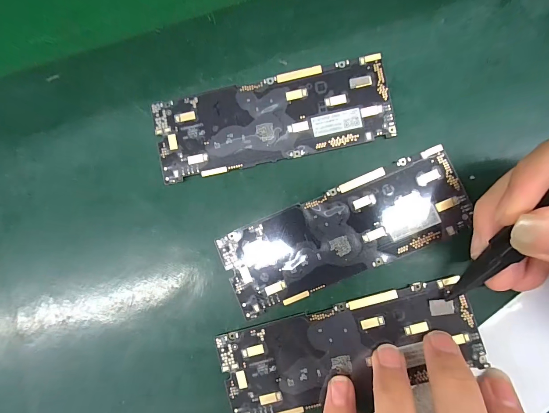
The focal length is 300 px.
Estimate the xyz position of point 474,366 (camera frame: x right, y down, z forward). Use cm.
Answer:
(9.4, 7.5, 13.9)

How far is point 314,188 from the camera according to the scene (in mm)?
157

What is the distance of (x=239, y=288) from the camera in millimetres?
153

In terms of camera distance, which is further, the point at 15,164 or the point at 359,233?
the point at 15,164

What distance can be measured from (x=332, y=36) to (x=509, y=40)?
9.2 centimetres

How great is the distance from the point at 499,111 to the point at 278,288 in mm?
146

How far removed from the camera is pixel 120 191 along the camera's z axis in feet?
0.550

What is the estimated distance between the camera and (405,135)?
15.5 centimetres

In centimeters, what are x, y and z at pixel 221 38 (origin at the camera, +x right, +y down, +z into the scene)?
(-2.9, -9.3, 16.5)

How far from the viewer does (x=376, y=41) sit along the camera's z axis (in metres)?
0.155

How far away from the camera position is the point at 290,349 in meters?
0.149

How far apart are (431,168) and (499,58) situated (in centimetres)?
7.0

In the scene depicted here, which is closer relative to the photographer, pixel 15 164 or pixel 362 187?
pixel 362 187

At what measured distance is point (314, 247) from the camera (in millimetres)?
152

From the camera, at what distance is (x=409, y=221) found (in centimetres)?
14.8

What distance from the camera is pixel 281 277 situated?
0.152 metres

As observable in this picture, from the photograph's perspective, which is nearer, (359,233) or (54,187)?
(359,233)

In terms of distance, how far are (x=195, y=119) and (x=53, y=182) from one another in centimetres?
9.1

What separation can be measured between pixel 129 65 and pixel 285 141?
9.8 centimetres

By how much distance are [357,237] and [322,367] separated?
0.218 ft

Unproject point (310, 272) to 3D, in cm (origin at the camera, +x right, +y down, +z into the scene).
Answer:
(1.8, 3.4, 15.1)
